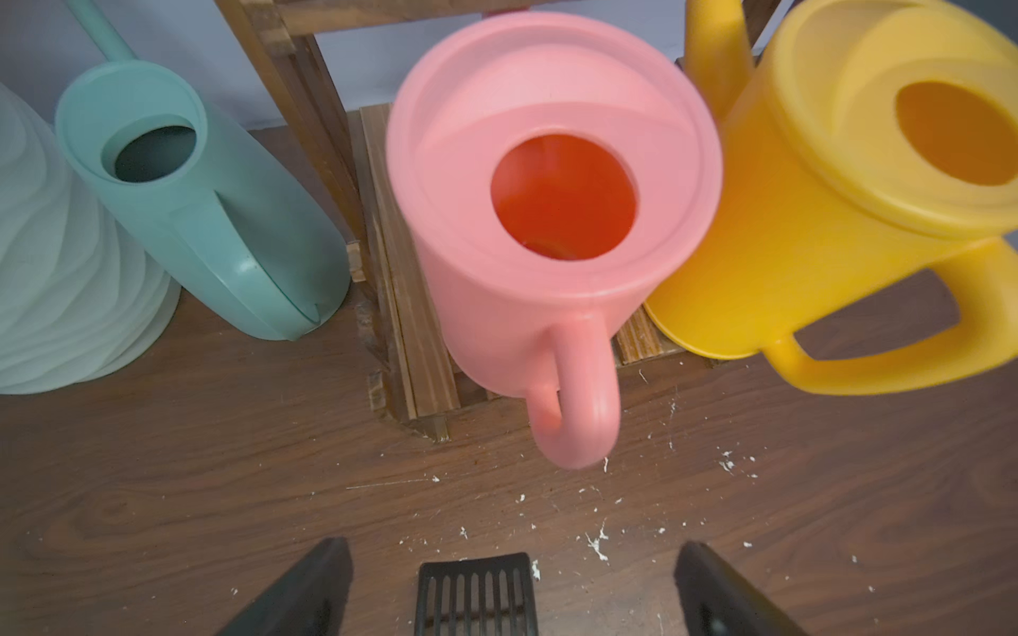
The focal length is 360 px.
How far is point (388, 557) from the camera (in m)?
0.30
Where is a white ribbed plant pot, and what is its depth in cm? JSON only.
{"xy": [90, 297], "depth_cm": 28.6}
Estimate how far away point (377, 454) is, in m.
0.33
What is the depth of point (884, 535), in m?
0.35
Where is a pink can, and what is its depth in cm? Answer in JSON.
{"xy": [553, 147], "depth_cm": 10.5}
